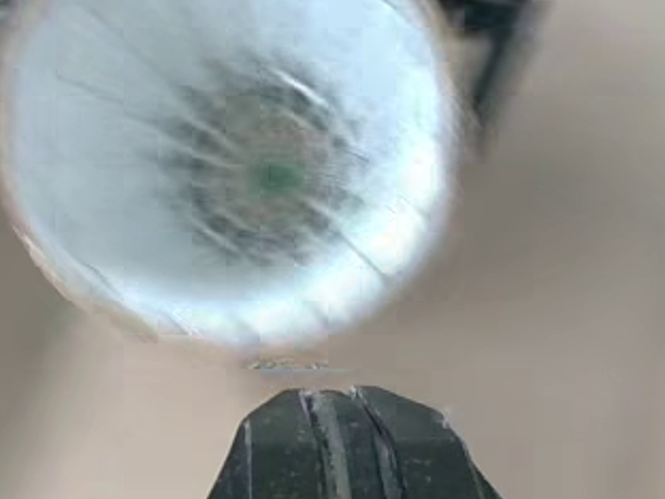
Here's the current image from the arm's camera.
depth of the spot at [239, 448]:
7.5 cm
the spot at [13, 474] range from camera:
23.7 cm
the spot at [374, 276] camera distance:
14.3 cm
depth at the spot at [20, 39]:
14.1 cm
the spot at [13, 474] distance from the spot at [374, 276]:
15.3 cm
